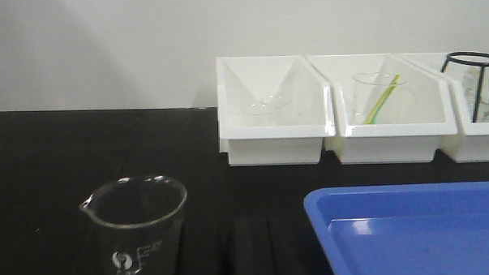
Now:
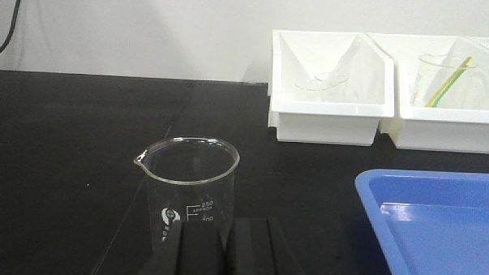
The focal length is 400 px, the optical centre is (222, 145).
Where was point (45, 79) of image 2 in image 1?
out of view
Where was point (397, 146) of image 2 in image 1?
[342, 162]
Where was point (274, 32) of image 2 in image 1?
[217, 59]
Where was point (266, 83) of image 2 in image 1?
[215, 108]
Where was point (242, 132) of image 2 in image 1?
[194, 160]
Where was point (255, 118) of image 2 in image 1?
[206, 145]
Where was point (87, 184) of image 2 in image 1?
[37, 229]
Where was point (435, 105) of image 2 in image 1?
[372, 120]
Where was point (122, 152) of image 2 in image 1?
[72, 191]
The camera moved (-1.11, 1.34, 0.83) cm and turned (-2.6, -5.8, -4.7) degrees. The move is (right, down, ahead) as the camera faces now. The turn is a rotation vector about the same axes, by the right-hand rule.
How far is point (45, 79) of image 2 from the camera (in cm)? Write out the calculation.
In image 1: out of view, so can't triangulate
Depth by eye ≈ 79.3 cm
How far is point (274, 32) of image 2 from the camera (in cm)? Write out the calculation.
In image 1: (217, 59)
Lens distortion: small
Corrected for the turn = (217, 59) rotated by (2.6, 5.8, 4.7) degrees = (266, 41)
Disparity in y = 41 − 32 = 9 px, too small to triangulate
Depth by eye ≈ 69.1 cm
